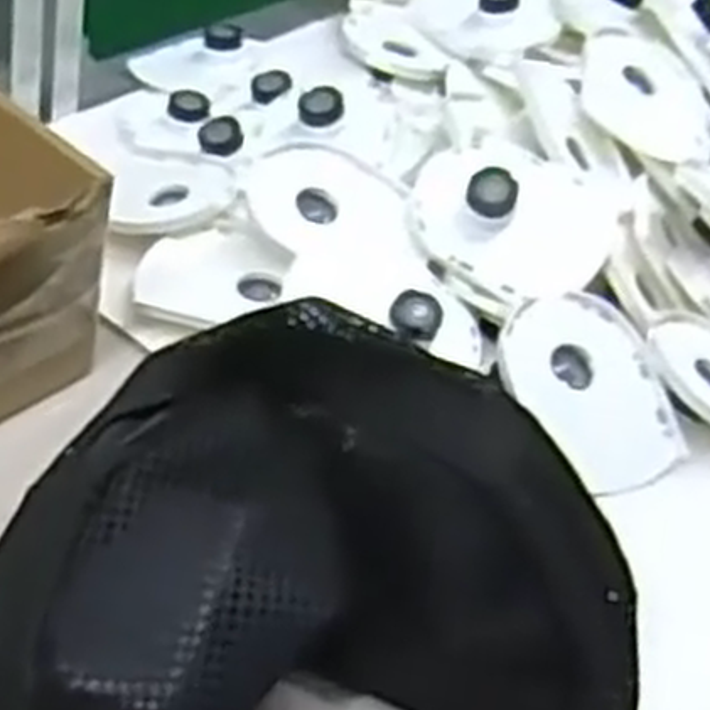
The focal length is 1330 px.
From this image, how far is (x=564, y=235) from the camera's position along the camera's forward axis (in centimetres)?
52.5

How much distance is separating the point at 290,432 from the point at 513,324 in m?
0.146

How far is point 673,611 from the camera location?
0.449 meters

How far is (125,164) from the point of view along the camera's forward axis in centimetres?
57.8

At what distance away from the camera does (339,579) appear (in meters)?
0.359

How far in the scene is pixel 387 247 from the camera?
52.5 cm

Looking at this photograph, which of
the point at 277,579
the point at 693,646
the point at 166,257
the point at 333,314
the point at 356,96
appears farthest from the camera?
the point at 356,96

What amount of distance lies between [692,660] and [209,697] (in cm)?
17.1

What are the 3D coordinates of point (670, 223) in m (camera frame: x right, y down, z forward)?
(0.131, -0.055, 0.583)

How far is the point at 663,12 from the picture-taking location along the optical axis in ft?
2.148

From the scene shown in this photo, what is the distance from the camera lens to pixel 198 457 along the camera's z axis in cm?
35.8

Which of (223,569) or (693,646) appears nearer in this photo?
(223,569)

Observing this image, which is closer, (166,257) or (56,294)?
(56,294)

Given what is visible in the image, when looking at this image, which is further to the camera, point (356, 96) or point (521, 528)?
point (356, 96)

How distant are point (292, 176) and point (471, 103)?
11.4 centimetres

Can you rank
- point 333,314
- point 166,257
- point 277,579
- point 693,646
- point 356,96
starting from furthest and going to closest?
point 356,96 → point 166,257 → point 693,646 → point 333,314 → point 277,579

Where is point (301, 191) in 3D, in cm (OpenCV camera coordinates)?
(-2.2, -6.4, 52.8)

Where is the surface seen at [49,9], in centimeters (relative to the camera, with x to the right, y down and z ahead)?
(-13.1, -14.9, 56.6)

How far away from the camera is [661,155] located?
59.1 centimetres

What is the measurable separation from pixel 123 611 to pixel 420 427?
103mm

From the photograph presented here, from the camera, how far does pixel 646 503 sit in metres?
0.486

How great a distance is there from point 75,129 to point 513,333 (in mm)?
237

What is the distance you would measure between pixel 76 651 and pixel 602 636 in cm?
15.5
